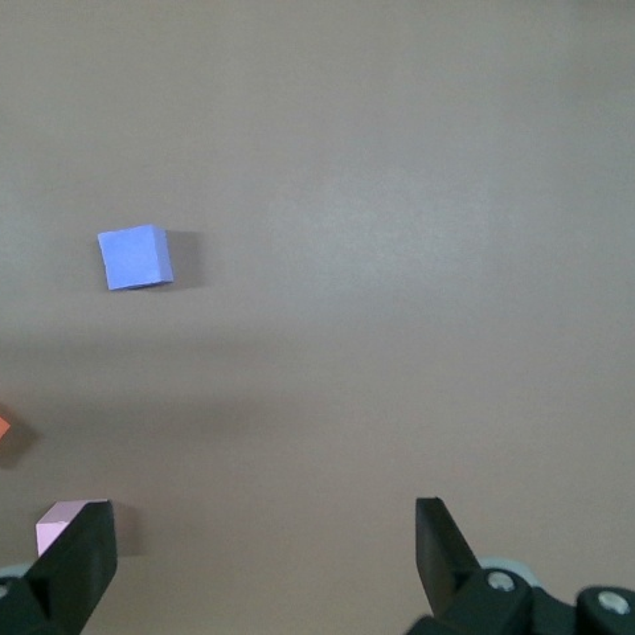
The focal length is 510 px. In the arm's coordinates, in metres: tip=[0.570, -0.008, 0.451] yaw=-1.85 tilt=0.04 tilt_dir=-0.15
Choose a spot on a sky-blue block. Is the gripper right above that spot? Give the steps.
Sky-blue block: pixel (136, 261)
Spot straight below the gripper: (290, 342)
Gap right in the image ≈ -0.163 m
Gap up in the image ≈ 0.097 m
Image right, in the arm's axes = (cos(yaw), sin(yaw)) = (cos(-1.85), sin(-1.85)) = (-0.276, -0.961)
Image up, in the arm's axes = (-sin(yaw), cos(yaw)) = (0.961, -0.276)
Move = gap right × image right + gap up × image up = -0.163 × (-0.276, -0.961) + 0.097 × (0.961, -0.276) = (0.138, 0.130) m
Goal = tip + move = (0.570, -0.008) + (0.138, 0.130) = (0.708, 0.122) m
Length of the move = √(0.138² + 0.130²) = 0.190 m
Lined up (within 0.02 m)? 0.190 ≥ 0.02, so no
